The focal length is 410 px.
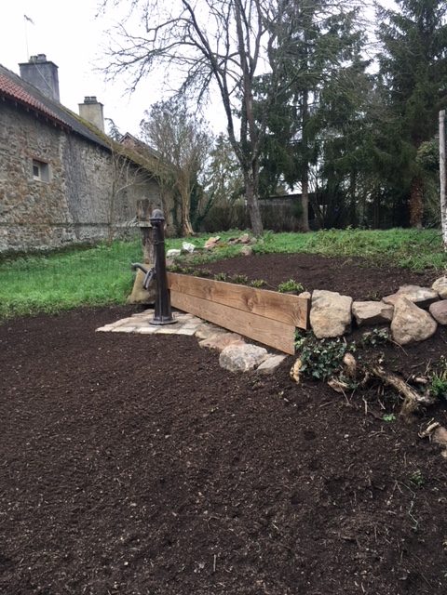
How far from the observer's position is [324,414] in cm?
194

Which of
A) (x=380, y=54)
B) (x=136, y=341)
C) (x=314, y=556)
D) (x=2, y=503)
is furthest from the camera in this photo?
(x=380, y=54)

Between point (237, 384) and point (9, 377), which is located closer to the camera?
point (237, 384)

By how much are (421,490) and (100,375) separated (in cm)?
202

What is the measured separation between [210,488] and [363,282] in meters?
1.89

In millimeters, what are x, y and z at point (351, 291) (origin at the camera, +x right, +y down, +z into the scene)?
(866, -41, 2750)

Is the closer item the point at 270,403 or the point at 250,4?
the point at 270,403

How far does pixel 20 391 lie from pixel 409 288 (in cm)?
251

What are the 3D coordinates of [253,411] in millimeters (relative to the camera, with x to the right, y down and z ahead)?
(156, 587, 2092)

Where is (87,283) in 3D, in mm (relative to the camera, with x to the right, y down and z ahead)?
(-2175, -230, 6484)

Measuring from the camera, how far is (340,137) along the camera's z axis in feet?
48.8

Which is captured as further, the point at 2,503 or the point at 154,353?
the point at 154,353

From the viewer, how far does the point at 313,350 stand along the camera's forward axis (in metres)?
2.22

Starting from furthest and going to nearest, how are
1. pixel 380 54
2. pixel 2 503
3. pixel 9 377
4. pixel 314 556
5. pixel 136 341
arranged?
pixel 380 54 → pixel 136 341 → pixel 9 377 → pixel 2 503 → pixel 314 556

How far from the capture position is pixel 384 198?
1639 cm

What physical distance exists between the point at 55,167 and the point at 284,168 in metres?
7.87

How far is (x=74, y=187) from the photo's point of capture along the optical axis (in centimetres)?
1332

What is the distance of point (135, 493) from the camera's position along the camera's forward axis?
167 cm

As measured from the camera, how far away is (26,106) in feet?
33.6

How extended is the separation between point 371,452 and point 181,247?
6.67 metres

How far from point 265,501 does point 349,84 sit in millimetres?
11708

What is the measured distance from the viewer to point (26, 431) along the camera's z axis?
84.2 inches

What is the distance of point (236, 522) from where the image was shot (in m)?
1.50
